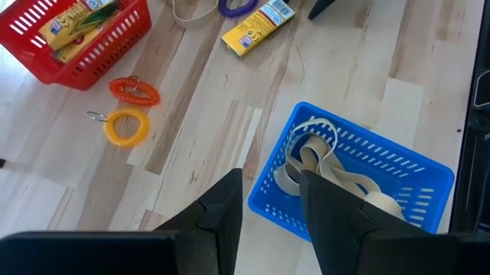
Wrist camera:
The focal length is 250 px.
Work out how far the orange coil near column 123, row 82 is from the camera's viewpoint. 30.6 cm.
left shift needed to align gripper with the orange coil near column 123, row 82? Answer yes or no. Yes.
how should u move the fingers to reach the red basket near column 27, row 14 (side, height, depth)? Left 27.4 cm, up 9.6 cm, forward 23.2 cm.
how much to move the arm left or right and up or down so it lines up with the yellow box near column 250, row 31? Left 0.6 cm, up 7.6 cm.
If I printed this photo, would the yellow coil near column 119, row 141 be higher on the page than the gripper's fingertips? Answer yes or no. Yes.
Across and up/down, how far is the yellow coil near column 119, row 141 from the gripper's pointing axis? Left 16.1 cm, down 4.7 cm.
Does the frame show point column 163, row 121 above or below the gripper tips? Above.
